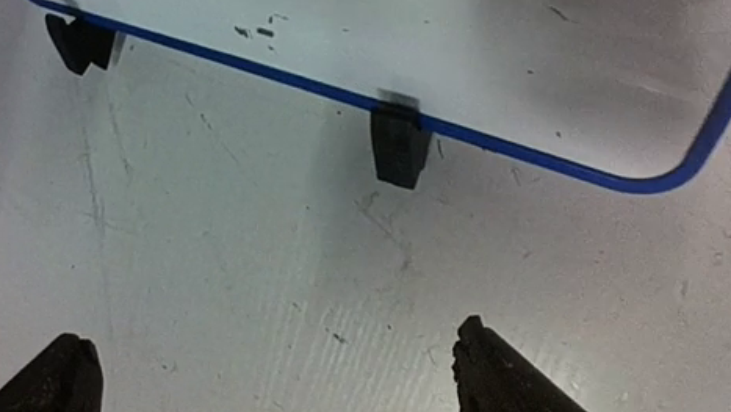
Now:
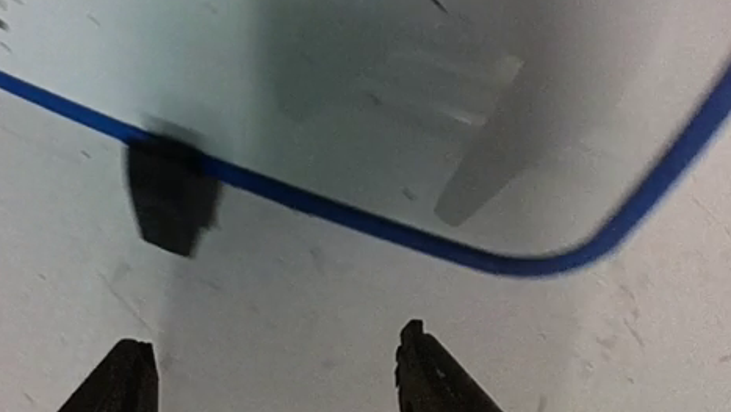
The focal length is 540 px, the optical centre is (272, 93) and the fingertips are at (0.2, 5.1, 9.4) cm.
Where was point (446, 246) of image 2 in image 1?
[587, 172]
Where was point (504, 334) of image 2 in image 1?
[652, 228]
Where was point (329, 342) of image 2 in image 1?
[526, 237]
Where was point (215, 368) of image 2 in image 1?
[443, 264]
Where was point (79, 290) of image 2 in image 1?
[338, 215]
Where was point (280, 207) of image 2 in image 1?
[478, 148]
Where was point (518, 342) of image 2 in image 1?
[664, 236]
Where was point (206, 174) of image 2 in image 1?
[423, 128]
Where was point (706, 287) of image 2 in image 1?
out of view
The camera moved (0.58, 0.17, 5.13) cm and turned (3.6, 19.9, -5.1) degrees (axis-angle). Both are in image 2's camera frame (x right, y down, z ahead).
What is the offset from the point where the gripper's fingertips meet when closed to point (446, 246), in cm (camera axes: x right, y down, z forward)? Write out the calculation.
Match in image 1: (587, 172)
Lens distortion: too large to triangulate
Depth ≈ 11.9 cm
Right of the camera ≈ 4.1 cm
Down from the camera ≈ 3.6 cm
Offset = (right, down, depth) - fingertips = (4.1, 3.6, 11.9) - (0.2, 5.1, 9.4) = (3.9, -1.5, 2.5) cm
Between the fingers? no
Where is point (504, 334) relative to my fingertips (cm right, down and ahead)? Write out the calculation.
Match in image 1: (652, 228)
Lens distortion: too large to triangulate
Depth ≈ 11.3 cm
Right of the camera ≈ 5.6 cm
Down from the camera ≈ 5.8 cm
Offset = (right, down, depth) - fingertips = (5.6, 5.8, 11.3) - (0.2, 5.1, 9.4) = (5.4, 0.7, 1.9) cm
Between the fingers? no
